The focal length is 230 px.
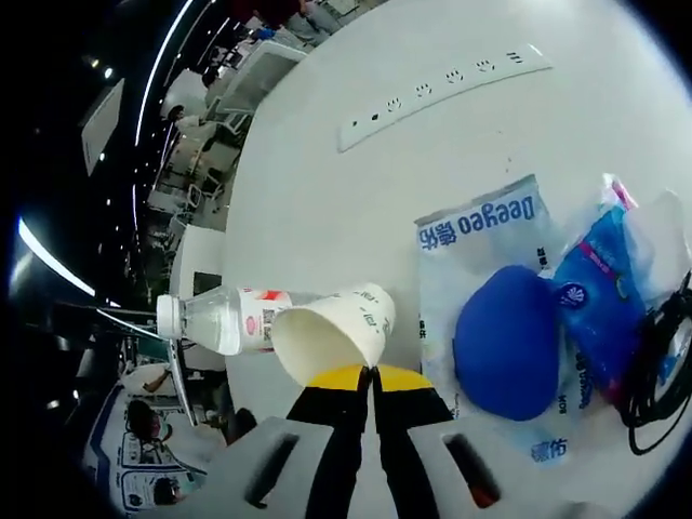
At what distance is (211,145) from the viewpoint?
2.340m

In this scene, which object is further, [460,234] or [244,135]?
[244,135]

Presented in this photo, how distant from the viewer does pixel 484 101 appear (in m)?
0.170

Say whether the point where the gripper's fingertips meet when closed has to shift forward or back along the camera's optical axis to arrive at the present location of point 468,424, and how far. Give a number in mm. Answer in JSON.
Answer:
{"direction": "back", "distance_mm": 74}

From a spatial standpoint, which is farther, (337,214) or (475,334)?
(337,214)

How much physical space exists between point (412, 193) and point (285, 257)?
0.707 ft

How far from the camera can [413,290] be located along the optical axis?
19.8 centimetres

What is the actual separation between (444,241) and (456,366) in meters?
0.095

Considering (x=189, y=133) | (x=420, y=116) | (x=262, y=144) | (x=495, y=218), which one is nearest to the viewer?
(x=495, y=218)

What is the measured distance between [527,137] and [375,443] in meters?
0.342

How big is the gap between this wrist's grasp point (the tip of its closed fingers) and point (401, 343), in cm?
7.6

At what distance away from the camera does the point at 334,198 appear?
28.4cm

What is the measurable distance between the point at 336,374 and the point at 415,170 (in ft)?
0.651

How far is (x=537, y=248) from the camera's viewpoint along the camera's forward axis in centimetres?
12.3

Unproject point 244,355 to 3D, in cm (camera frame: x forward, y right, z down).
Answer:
(40.2, -25.1, 18.9)

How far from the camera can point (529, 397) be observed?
10.7cm

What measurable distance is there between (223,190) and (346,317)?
14.550 ft

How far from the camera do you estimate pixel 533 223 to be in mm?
123

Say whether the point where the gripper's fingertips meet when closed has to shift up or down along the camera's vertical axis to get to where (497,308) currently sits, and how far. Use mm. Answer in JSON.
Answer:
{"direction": "up", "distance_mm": 25}

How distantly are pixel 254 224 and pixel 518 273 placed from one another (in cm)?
46.4

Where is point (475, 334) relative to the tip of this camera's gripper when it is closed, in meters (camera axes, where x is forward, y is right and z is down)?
(0.016, 0.066, -0.006)

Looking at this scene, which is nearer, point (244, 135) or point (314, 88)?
point (314, 88)

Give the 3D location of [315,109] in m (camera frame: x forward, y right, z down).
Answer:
(0.371, -0.100, -0.306)

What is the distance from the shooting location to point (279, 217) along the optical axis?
0.369m

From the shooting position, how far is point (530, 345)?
0.116 meters

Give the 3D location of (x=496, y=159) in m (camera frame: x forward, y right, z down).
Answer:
(0.163, 0.116, -0.093)

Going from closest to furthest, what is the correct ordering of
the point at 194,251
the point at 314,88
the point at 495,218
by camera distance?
the point at 495,218
the point at 314,88
the point at 194,251
